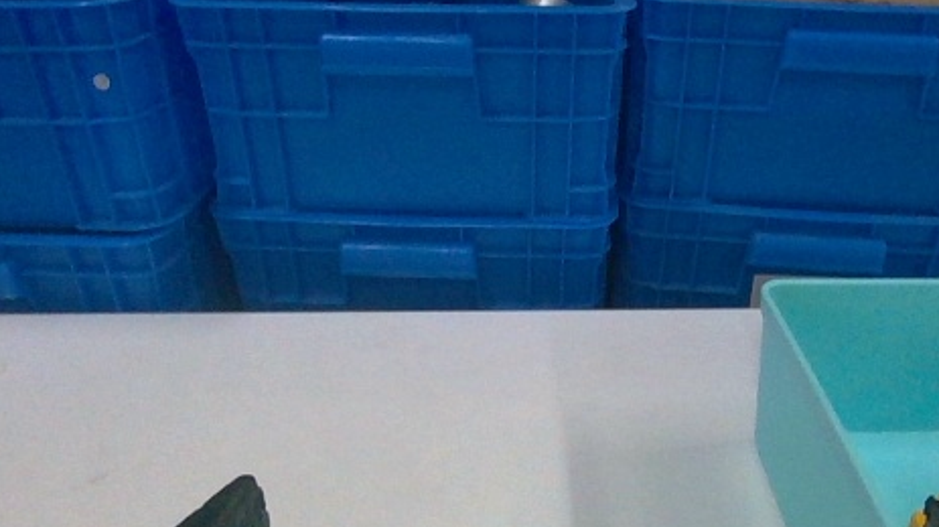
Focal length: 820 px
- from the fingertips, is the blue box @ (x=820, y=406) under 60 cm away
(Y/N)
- Y
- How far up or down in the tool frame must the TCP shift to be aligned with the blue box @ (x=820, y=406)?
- 14.4 cm down
